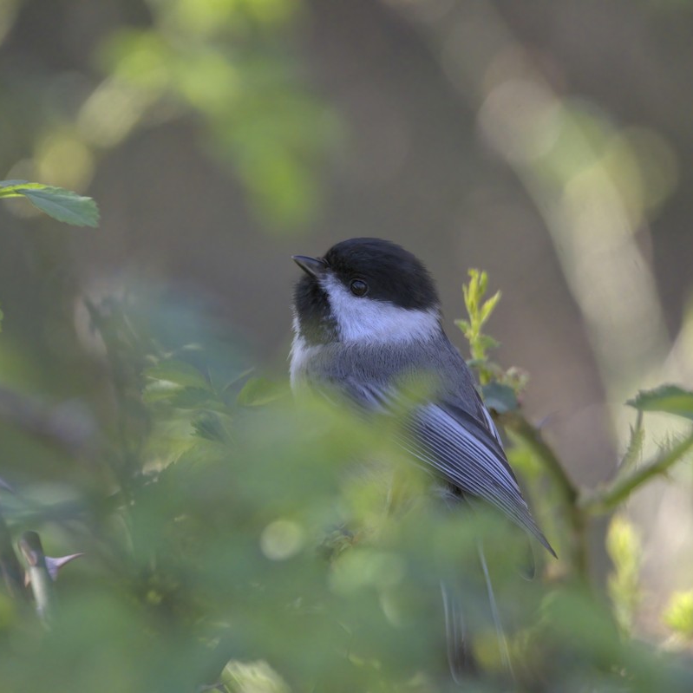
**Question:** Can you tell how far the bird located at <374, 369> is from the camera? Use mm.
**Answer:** 321

